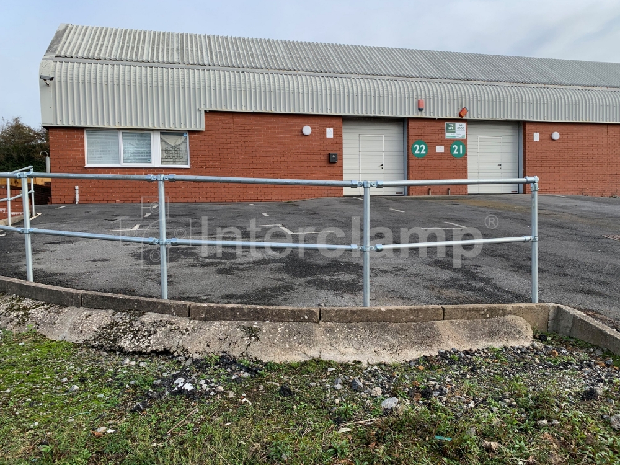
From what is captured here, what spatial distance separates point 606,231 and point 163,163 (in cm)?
1413

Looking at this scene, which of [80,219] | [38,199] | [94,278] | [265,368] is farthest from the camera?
[38,199]

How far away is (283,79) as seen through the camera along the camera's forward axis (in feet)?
62.5

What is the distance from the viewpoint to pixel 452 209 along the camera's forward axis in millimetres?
15016

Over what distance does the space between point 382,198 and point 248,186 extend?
16.9 feet

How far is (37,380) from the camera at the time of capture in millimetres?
3574

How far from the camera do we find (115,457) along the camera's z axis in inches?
104

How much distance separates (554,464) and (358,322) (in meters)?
1.94

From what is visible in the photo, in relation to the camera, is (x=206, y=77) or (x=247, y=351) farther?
(x=206, y=77)

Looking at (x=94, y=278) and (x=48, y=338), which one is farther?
(x=94, y=278)

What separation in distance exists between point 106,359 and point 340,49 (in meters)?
21.1

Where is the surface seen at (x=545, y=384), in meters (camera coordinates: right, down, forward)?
(1.68, 1.08, 3.55)

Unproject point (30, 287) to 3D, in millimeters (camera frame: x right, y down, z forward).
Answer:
(-2768, 543, 4941)

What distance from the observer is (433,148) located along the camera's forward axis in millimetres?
20594

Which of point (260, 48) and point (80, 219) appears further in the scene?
point (260, 48)

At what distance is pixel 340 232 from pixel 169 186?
9.92 m

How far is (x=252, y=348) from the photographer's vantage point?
4.04 metres

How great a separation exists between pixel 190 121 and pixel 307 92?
14.9ft

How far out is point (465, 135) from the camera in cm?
2094

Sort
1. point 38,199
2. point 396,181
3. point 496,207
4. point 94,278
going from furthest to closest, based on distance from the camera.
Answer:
point 38,199 → point 496,207 → point 94,278 → point 396,181

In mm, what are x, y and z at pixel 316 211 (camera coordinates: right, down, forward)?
(190, -607, 14617)

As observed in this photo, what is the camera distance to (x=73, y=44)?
18453mm

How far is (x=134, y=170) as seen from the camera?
1797 cm
